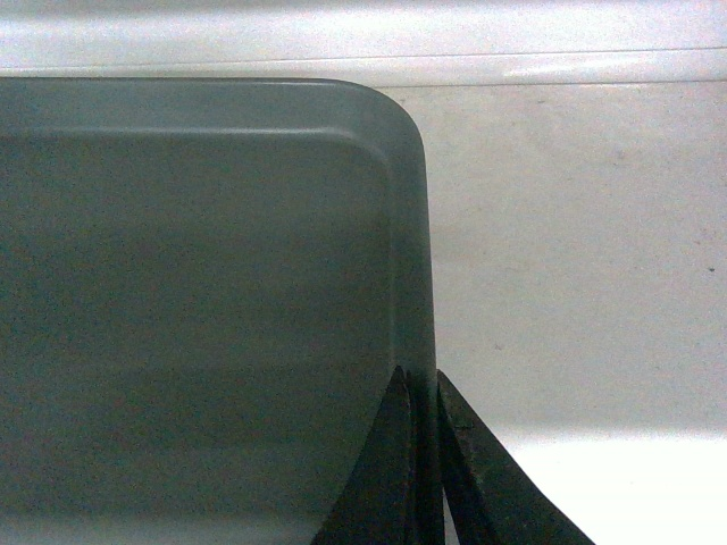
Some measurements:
Camera distance of the surface at (51, 137)?
(A) 12.3 inches
(B) 24.9 inches
(C) 6.1 inches
(D) 3.0 inches
=> C
Identify the one closer to the camera: the surface at (31, 494) or the surface at (131, 235).
(A) the surface at (31, 494)
(B) the surface at (131, 235)
=> A
Which one is less deep in the scene, the surface at (120, 174) or the surface at (537, 98)?
(A) the surface at (120, 174)
(B) the surface at (537, 98)
=> A
dist the surface at (31, 494) to the surface at (51, 137)?
(A) 2.4 inches
(B) 0.7 inches
(C) 1.3 inches
(D) 4.6 inches
=> D
Report the depth value at the surface at (698, 116).
(A) 10.2 inches
(B) 19.3 inches
=> A
